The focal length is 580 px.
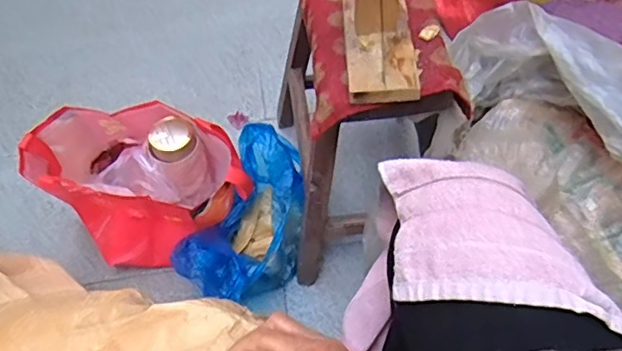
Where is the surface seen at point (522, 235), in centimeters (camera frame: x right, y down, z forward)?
(17.5, 4.9, 47.9)

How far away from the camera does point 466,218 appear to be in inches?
19.30

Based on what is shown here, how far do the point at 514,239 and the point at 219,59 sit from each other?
0.916m

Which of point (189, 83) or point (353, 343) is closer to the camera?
point (353, 343)

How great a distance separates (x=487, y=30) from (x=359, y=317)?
0.392m

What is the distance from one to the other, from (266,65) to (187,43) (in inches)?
7.81

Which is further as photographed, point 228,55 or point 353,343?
point 228,55

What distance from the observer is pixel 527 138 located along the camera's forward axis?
2.343 feet

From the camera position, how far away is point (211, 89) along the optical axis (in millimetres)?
1194

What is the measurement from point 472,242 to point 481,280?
32 millimetres

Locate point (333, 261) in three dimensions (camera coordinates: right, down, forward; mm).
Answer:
(38, 145, 971)

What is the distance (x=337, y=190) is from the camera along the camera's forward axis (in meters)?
1.063

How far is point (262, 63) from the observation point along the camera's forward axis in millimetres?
1243

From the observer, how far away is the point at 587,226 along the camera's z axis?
70.3cm

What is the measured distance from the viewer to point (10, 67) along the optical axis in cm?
127.0

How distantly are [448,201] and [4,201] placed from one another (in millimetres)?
908

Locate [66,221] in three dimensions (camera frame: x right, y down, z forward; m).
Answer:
(-0.440, 0.084, 1.037)

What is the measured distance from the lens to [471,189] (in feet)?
1.650

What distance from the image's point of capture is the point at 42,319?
564mm

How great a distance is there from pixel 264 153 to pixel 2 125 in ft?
2.110

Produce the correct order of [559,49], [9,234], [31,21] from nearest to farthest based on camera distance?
[559,49]
[9,234]
[31,21]

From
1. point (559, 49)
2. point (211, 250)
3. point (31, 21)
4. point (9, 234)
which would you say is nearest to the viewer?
point (559, 49)

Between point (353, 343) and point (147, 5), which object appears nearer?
point (353, 343)
